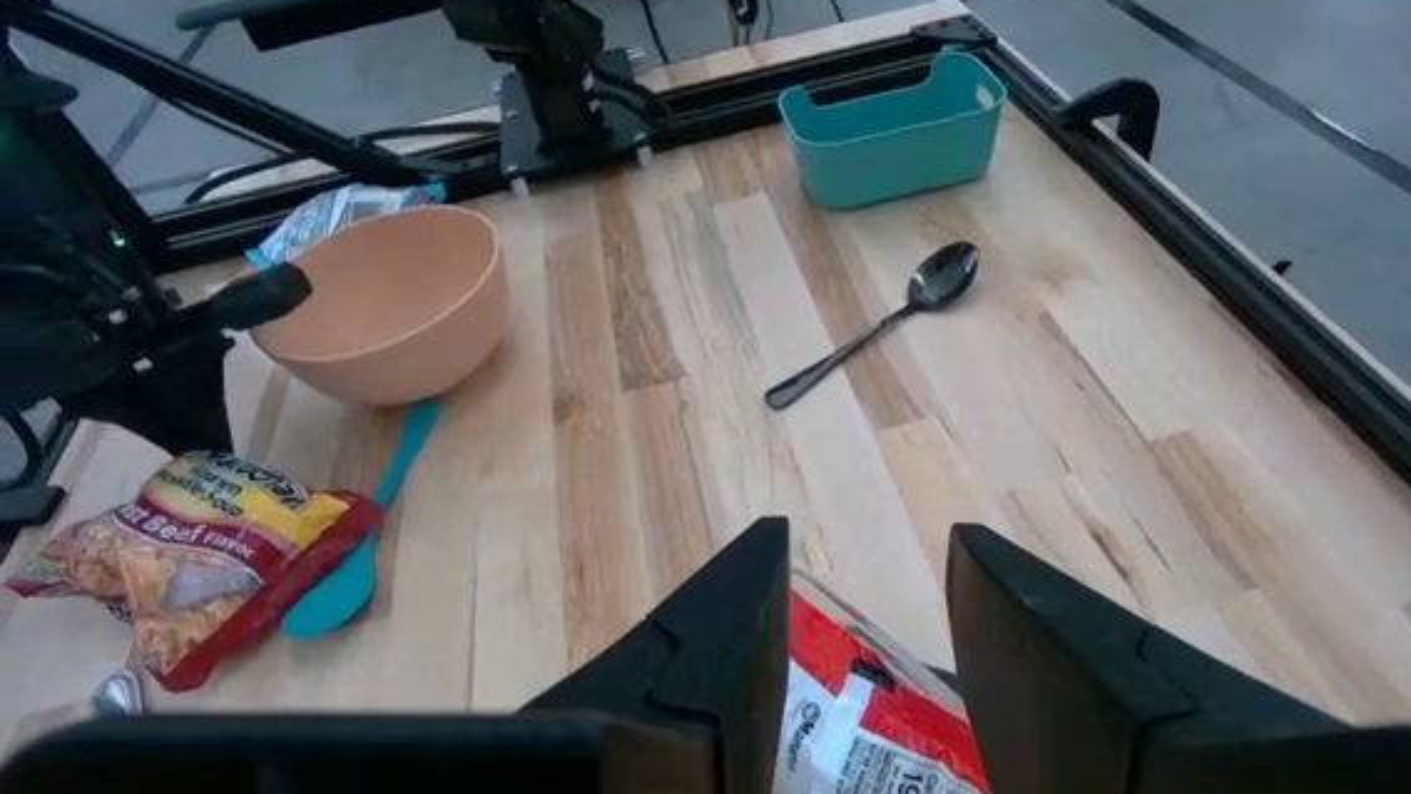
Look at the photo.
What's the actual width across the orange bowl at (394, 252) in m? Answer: 0.144 m
